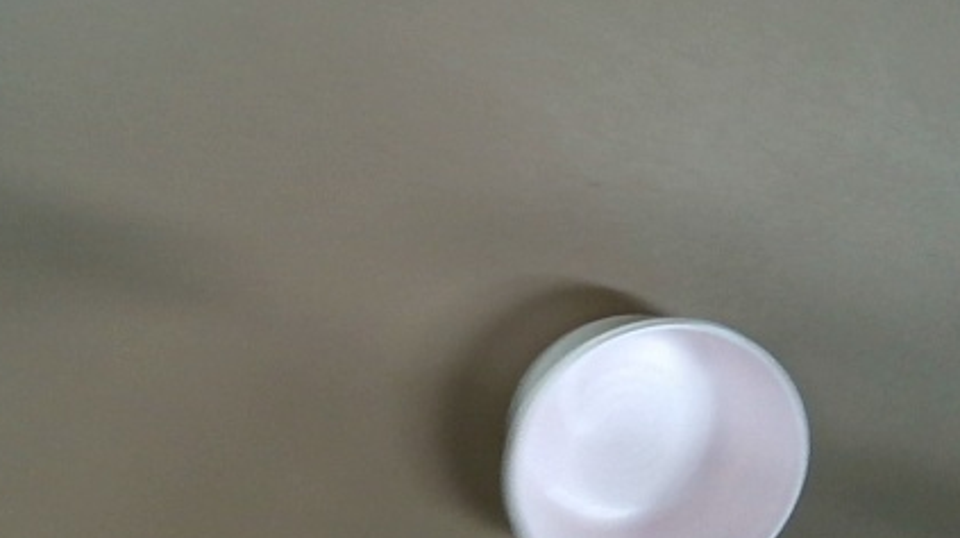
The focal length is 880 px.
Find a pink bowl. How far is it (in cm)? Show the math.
Position in the image: (657, 459)
Edges: (502, 464), (809, 464)
Size in pixels = 809 - 502 = 307 px
True size: about 12.1 cm
Distance = focal length * true size / size in pixels = 880 * 12.1 / 307 = 34.7 cm
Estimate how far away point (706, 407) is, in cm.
35.1
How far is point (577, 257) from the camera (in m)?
0.360
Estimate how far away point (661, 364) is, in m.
0.344
